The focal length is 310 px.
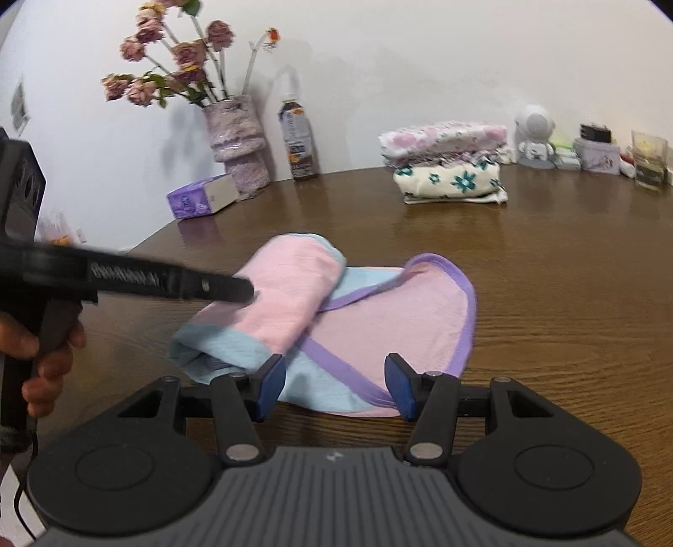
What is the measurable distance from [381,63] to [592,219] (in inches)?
20.96

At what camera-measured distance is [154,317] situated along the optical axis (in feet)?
0.982

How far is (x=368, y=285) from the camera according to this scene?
0.868 ft

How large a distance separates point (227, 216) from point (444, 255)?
1.421ft

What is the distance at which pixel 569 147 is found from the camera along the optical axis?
1.604 feet

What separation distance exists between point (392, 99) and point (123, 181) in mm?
1028

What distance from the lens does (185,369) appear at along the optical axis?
0.206 m

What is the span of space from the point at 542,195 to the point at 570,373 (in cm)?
34.1

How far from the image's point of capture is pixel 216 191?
0.608 metres

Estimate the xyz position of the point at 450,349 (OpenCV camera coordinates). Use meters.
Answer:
(0.071, 0.041, 0.184)

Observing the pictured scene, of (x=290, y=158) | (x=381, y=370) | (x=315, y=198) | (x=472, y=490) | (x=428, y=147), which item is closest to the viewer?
(x=472, y=490)

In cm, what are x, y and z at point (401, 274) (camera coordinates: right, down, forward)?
(5.4, -0.9, 25.8)

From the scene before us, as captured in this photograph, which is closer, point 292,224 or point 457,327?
point 457,327

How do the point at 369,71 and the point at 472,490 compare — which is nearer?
the point at 472,490

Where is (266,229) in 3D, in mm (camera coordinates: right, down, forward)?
(-104, -81, 455)

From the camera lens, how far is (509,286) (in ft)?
0.743

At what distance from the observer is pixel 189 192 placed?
0.594m

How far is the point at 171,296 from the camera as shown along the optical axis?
0.153 m

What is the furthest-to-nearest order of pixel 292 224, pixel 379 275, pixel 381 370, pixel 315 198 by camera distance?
pixel 315 198
pixel 292 224
pixel 379 275
pixel 381 370

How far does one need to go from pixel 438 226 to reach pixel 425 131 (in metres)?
0.139

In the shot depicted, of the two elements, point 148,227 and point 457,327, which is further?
point 148,227

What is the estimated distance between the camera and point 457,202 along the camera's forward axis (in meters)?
0.403

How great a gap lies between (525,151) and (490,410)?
65.4 centimetres
